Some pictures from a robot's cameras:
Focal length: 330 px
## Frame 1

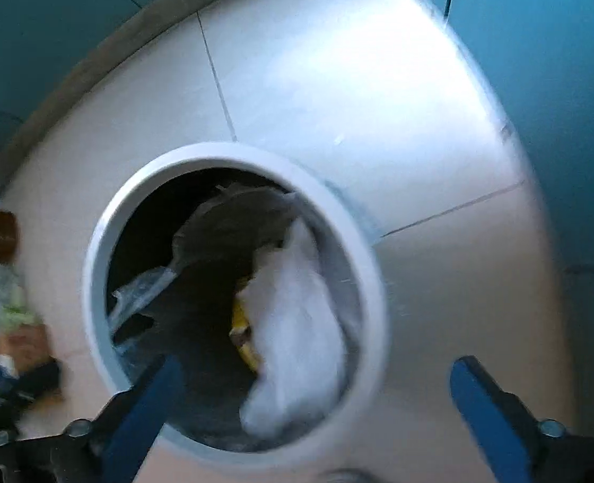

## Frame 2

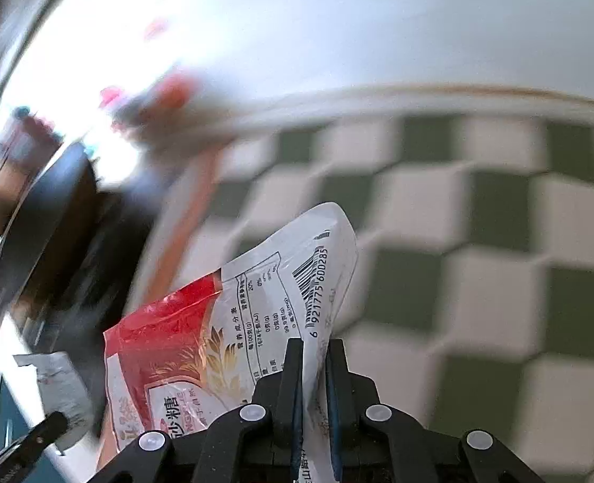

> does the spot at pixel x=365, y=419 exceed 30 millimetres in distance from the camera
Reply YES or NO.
YES
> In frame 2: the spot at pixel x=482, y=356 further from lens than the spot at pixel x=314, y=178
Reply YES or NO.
NO
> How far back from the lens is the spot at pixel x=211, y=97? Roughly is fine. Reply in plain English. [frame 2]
416 millimetres or so.
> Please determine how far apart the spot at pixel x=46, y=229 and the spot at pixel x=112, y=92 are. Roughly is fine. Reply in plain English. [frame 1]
Somewhere around 337 millimetres.
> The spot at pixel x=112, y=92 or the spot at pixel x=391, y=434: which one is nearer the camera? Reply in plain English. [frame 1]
That would be the spot at pixel x=391, y=434.
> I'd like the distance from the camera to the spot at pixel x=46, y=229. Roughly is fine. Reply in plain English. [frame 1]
Around 585 millimetres.
